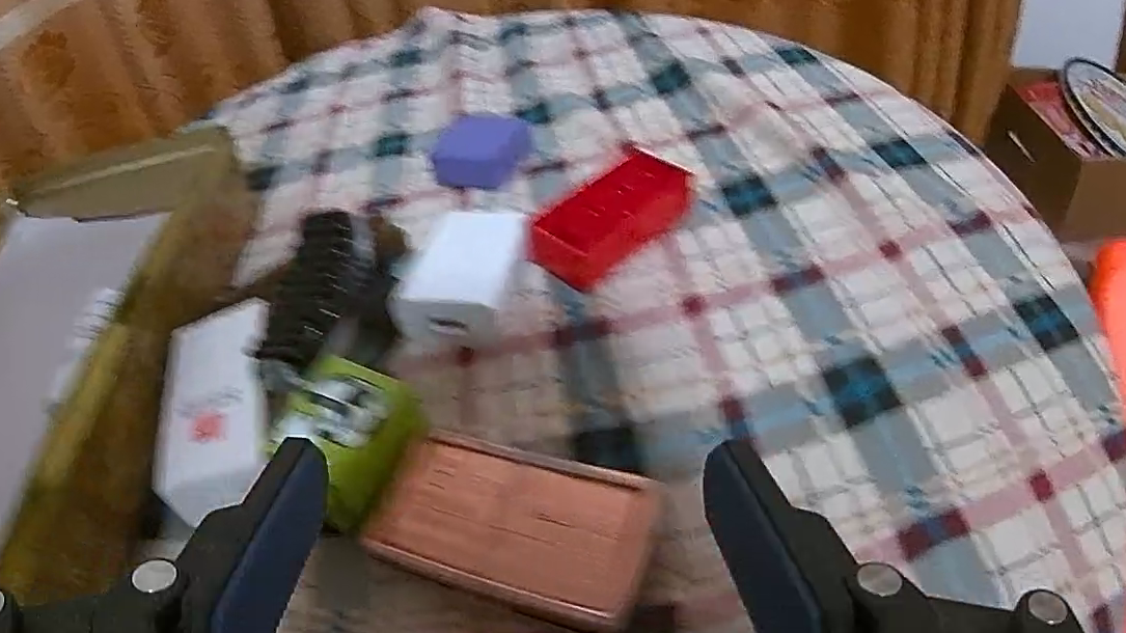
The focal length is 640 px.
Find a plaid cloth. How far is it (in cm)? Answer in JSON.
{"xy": [818, 312], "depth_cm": 20.1}
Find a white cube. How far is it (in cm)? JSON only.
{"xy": [460, 276], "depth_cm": 22.5}
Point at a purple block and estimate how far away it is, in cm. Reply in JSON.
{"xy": [481, 152], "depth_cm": 29.1}
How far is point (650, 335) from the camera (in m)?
0.21
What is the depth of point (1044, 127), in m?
0.63
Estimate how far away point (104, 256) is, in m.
0.31
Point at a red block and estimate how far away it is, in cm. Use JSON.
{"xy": [610, 214], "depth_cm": 23.6}
